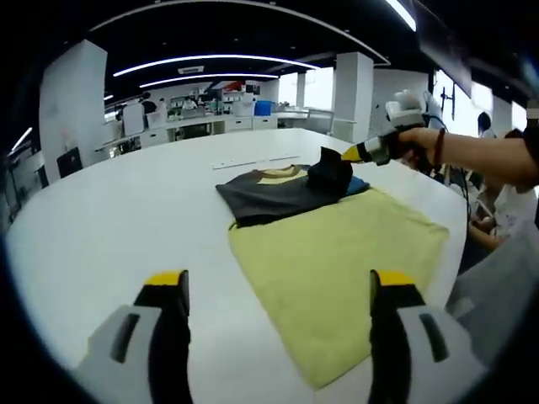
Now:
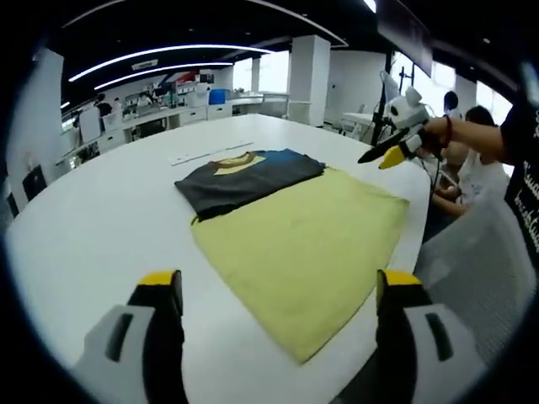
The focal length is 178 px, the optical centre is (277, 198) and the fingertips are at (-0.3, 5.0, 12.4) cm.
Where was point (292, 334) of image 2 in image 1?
[313, 358]
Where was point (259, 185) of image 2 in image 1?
[303, 199]
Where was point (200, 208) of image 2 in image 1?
[241, 214]
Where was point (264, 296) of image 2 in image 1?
[294, 315]
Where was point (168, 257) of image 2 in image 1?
[200, 260]
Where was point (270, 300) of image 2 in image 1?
[299, 319]
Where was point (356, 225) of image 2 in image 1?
[396, 251]
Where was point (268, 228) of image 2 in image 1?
[308, 244]
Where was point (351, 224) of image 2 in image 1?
[391, 248]
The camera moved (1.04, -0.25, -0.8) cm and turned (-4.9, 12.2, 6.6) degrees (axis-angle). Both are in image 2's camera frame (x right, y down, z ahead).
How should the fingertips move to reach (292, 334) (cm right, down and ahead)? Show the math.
Match in image 1: (313, 358)
Lens distortion: too large to triangulate
Estimated depth ≈ 13.5 cm
Right of the camera ≈ 1.5 cm
Down from the camera ≈ 13.3 cm
From the fingertips = (right, down, depth) - fingertips = (1.5, 13.3, 13.5) - (-0.3, 5.0, 12.4) = (1.8, 8.3, 1.1) cm
Between the fingers? no
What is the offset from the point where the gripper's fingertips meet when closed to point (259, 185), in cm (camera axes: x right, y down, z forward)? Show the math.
Match in image 1: (303, 199)
Lens distortion: small
Corrected for the turn = (303, 199) rotated by (4.9, -12.2, -6.6) degrees = (264, 183)
Parallax in x = 264 - 259 = 5 px, too small to triangulate
Estimated depth ≈ 35.4 cm
Right of the camera = (x - centre x) · depth / focal length = (259 - 277) · 35.4 / 178 = -3.6 cm
Down from the camera = (y - centre y) · depth / focal length = (185 - 198) · 35.4 / 178 = -2.6 cm
From the fingertips = (right, down, depth) - fingertips = (-3.6, -2.6, 35.4) - (-0.3, 5.0, 12.4) = (-3.3, -7.6, 23.0) cm
Between the fingers? no
